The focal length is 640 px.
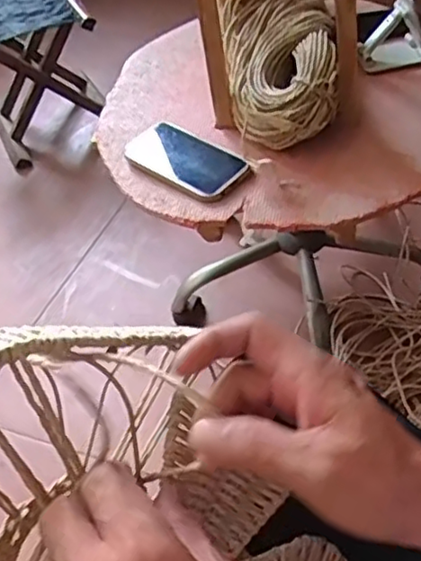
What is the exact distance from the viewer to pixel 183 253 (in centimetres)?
126.1

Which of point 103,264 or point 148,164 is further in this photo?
point 103,264

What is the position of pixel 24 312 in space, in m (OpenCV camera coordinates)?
(-0.339, 0.058, 1.246)

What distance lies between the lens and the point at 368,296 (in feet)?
3.703

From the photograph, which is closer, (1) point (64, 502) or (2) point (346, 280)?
(1) point (64, 502)

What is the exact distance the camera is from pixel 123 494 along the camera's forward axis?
0.315 metres

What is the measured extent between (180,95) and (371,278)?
49.1cm

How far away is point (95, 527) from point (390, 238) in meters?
0.909

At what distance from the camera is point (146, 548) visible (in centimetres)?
29.1

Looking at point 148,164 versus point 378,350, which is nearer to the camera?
point 148,164

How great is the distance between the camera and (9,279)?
4.204 feet

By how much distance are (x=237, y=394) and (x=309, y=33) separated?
0.617m

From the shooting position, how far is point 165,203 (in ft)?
2.569

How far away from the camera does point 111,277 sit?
48.93 inches

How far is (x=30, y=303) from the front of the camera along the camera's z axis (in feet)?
4.109

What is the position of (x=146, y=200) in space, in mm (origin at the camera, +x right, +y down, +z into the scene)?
(-76, -99, 799)

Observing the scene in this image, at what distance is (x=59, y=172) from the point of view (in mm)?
1476

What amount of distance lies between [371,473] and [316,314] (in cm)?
70.3

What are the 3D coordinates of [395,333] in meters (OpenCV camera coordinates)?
(0.314, 0.091, 1.054)

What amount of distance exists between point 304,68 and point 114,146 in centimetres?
27.1

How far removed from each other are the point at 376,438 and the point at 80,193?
1.183 m

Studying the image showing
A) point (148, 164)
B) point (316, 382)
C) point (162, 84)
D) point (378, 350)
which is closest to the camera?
point (316, 382)

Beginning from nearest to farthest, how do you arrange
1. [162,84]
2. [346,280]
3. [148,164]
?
[148,164], [162,84], [346,280]
